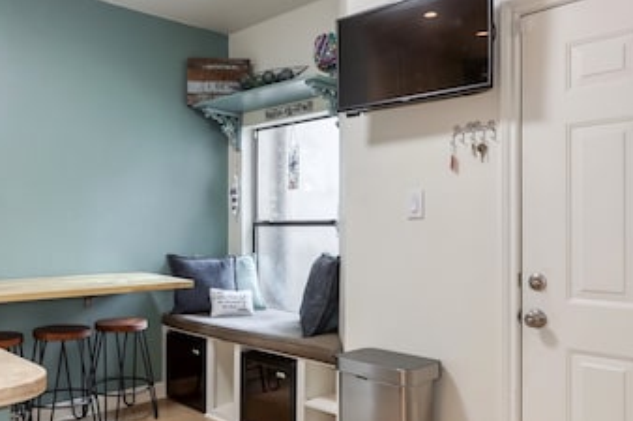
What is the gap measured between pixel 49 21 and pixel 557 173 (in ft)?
10.2

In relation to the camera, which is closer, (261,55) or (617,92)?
(617,92)

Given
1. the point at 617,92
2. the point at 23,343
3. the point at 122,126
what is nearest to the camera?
the point at 617,92

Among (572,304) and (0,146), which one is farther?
(0,146)

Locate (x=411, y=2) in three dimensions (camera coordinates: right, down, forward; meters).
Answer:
(0.39, -0.88, 2.59)

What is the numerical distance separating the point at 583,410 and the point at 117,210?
9.74 ft

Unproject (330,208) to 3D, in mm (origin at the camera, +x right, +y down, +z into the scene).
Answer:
(78, -12, 4090)

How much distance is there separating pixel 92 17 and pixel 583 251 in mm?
3258

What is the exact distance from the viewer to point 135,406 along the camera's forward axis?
392 cm

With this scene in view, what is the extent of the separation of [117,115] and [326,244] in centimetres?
169

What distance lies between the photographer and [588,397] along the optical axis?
2244mm

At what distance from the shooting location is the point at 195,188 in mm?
4439

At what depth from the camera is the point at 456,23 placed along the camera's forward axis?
8.04ft

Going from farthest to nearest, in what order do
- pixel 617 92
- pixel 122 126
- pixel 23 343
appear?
pixel 122 126
pixel 23 343
pixel 617 92

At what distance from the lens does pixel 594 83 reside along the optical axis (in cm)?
225

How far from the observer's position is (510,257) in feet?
7.91

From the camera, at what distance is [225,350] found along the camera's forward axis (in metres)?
3.87

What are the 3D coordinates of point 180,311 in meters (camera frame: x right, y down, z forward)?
(-0.96, 0.71, 4.07)

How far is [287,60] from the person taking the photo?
426 centimetres

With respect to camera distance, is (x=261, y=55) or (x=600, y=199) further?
(x=261, y=55)

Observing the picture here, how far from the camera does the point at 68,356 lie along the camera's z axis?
12.0 ft

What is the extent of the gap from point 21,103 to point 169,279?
142cm

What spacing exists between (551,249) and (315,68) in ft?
7.19
